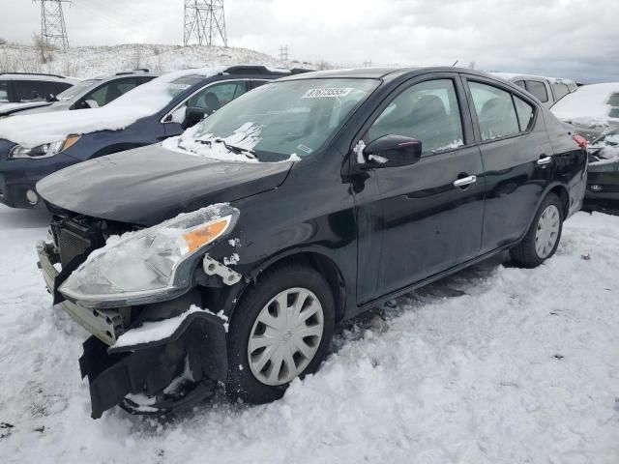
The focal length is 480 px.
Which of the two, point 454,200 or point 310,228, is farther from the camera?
point 454,200

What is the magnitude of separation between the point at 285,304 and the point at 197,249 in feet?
1.87

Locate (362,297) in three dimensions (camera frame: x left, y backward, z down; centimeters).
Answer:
(-30, -273, 37)

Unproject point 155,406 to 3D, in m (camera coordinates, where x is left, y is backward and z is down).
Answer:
(0.67, -2.09, 0.76)

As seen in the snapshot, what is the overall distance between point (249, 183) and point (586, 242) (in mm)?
4131

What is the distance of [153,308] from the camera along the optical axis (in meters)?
2.02

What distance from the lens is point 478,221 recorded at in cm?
336

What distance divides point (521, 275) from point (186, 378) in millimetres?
2999

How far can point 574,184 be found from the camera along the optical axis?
4371mm

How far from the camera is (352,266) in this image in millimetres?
2596

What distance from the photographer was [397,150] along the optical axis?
249cm

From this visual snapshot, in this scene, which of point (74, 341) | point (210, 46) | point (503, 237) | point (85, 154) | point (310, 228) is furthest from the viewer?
point (210, 46)

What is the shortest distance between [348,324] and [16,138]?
3.91 meters

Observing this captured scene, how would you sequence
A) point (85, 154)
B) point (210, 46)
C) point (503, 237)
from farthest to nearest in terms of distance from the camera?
point (210, 46)
point (85, 154)
point (503, 237)

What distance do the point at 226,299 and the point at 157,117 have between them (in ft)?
13.4

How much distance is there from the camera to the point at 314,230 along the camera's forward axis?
93.0 inches

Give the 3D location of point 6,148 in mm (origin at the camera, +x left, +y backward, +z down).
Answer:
(3012, -4777, -831)

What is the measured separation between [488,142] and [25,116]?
509 cm

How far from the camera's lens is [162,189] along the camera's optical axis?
2.21 m

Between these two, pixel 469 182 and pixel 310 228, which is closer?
pixel 310 228

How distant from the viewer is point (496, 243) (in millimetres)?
3654

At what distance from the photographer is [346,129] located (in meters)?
2.63

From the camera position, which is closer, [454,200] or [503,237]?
[454,200]
